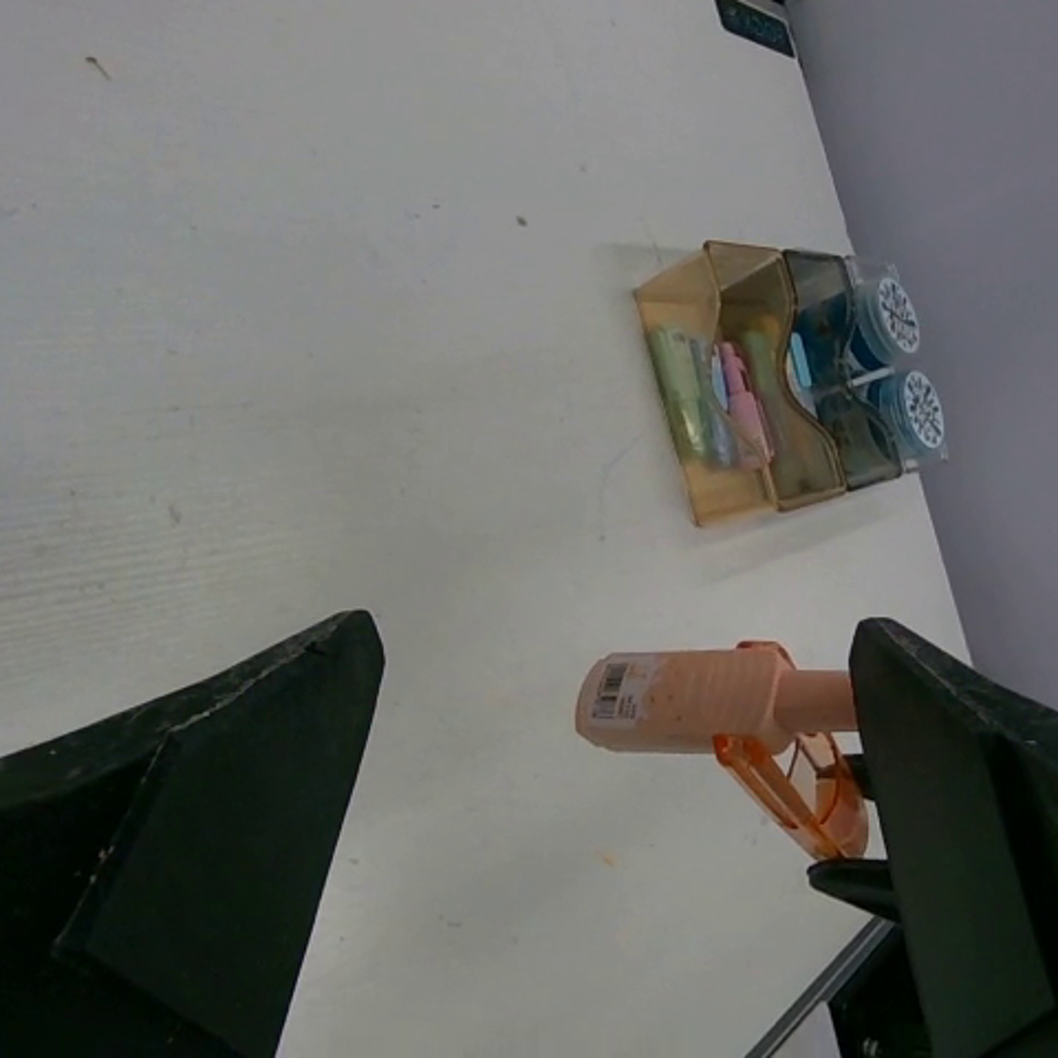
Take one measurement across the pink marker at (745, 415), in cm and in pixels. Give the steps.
True size ≈ 8.4 cm
Edges: (728, 343), (758, 465)
Apparent size = sqrt((758 - 728)^2 + (465 - 343)^2) = 126 px
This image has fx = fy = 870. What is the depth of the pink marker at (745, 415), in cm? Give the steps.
Depth = focal length * true size / apparent size = 870 * 8.4 / 126 = 58.0 cm
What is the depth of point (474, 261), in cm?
44.9
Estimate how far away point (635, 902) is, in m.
0.443
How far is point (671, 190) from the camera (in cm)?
58.3
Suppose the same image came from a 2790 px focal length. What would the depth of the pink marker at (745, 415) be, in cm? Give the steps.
Depth = focal length * true size / apparent size = 2790 * 8.4 / 126 = 186.0 cm
